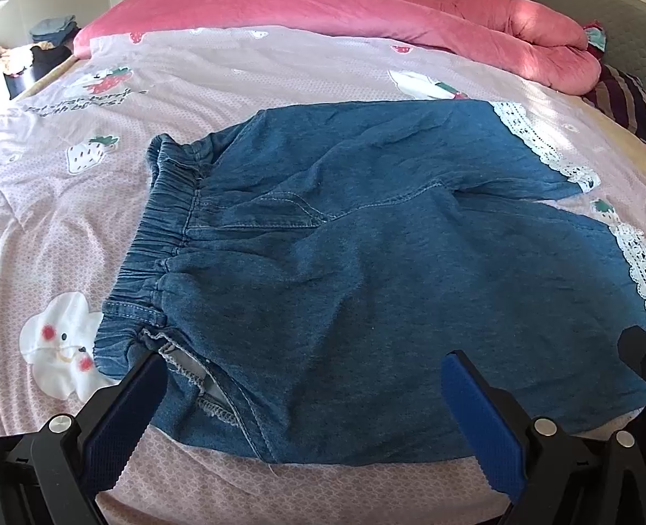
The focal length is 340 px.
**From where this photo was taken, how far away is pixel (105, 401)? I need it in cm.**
Close to 6.8 cm.

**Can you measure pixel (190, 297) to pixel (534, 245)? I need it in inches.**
Looks like 9.9 in.

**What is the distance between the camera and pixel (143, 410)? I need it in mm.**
Depth: 82 mm.

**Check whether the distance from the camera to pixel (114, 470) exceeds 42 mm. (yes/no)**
Yes.

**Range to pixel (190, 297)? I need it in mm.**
It's 163 mm away.

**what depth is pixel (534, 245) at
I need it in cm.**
23.2 cm.

